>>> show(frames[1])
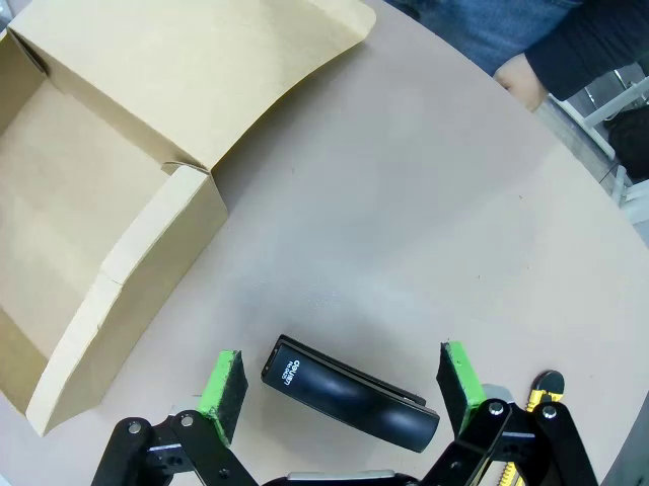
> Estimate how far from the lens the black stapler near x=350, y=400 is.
20.7 cm.
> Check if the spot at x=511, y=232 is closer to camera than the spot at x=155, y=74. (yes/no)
No.
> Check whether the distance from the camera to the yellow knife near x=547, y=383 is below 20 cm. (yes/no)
No.
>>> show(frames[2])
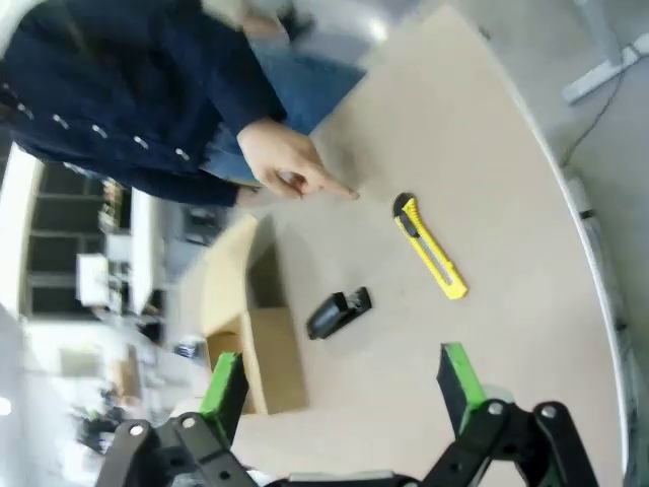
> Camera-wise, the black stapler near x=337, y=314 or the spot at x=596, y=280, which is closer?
The spot at x=596, y=280.
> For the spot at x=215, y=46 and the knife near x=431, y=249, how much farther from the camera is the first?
6.4 cm.
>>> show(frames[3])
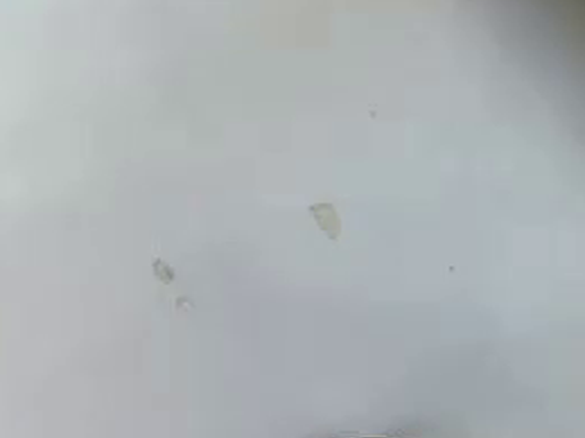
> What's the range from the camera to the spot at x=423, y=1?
27.0 cm.
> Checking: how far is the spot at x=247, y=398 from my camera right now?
26.3 cm.
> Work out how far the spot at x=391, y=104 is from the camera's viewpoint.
26.6 cm.
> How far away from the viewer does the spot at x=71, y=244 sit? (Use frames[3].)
30.1 cm.
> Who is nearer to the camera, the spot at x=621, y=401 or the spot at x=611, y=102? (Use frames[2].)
The spot at x=621, y=401.
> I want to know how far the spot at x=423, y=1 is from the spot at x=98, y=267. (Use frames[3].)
14.8 cm.
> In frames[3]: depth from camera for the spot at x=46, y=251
30.5 cm.
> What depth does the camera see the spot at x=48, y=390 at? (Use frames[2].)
435.0 cm.
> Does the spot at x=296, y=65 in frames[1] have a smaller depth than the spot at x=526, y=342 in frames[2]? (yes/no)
Yes.
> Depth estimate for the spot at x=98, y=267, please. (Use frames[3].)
29.4 cm.
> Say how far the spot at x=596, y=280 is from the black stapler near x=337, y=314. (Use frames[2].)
30.7 cm.
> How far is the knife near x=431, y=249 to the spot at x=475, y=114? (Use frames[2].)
16.0 cm.
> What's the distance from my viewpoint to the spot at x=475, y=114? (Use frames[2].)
35.9 cm.
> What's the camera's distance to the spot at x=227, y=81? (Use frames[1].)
19.2 cm.
